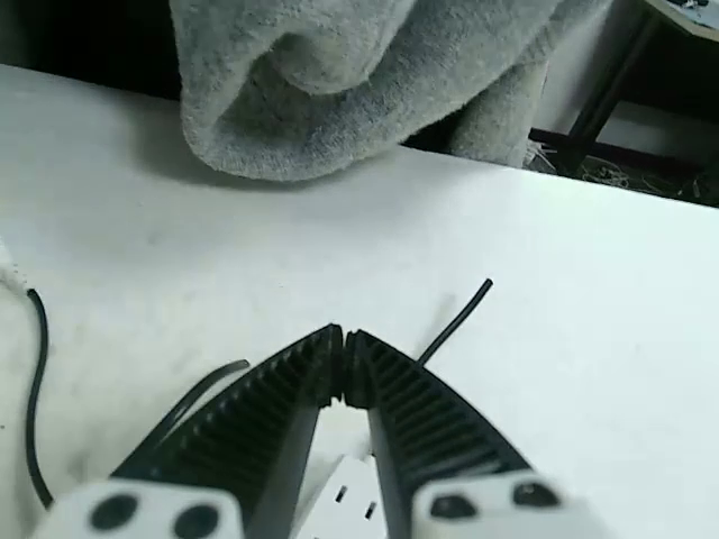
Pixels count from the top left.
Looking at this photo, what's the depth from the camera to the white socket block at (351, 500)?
Estimated at 18.6 centimeters.
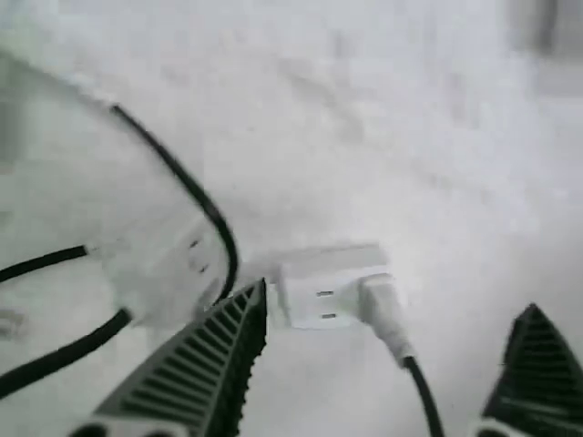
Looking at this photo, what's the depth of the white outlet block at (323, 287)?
Estimated at 18.2 centimeters.
